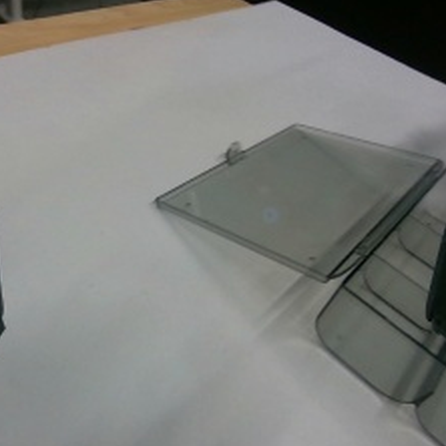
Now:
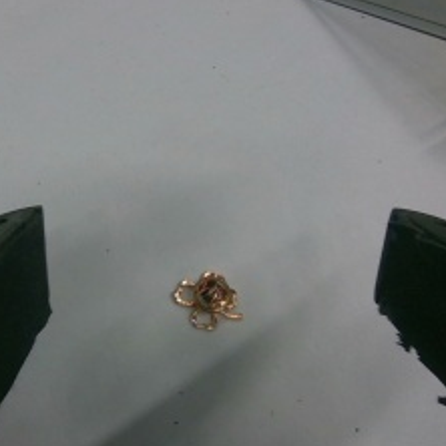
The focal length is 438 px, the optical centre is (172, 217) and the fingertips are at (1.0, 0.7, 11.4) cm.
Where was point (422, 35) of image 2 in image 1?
[242, 247]
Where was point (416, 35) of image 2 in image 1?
[239, 246]
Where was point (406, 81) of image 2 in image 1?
[241, 275]
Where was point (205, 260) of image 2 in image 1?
out of view
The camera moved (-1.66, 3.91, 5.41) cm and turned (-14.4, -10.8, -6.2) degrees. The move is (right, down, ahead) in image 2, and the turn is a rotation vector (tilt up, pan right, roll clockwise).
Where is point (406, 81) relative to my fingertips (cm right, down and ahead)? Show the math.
Same point in image 1: (241, 275)
Lens distortion: small
Without the rotation = (241, 275) rotated by (14.4, 10.8, 6.2) degrees = (328, 176)
Disparity in y = 176 - 81 = 95 px
Pixels from centre = 176 - 217 = -41 px
Depth = (focal length * move down - pixels from centre * move ahead) / disparity = (438 * 3.91 - (-41) * 5.41) / 95 = (1712.58 - (-221.81)) / 95 = 1934.39 / 95 = 20.4 cm
Right of the camera ~ 11.1 cm
Down from the camera ~ -6.4 cm
Offset = (right, down, depth) - fingertips = (11.1, -6.4, 20.4) - (1.0, 0.7, 11.4) = (10.1, -7.1, 9.0) cm
Would closing now pinch that exact spot? no
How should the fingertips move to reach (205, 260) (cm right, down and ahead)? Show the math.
Same point in image 1: out of view, so can't triangulate
Depth by eye ~ 14.7 cm
Right of the camera = (x - centre x) * depth / focal length = (205 - 172) * 14.7 / 438 = 1.1 cm
Down from the camera = (y - centre y) * depth / focal length = (260 - 217) * 14.7 / 438 = 1.4 cm
Offset = (right, down, depth) - fingertips = (1.1, 1.4, 14.7) - (1.0, 0.7, 11.4) = (0.1, 0.7, 3.3) cm
Would closing now pinch that exact spot? no
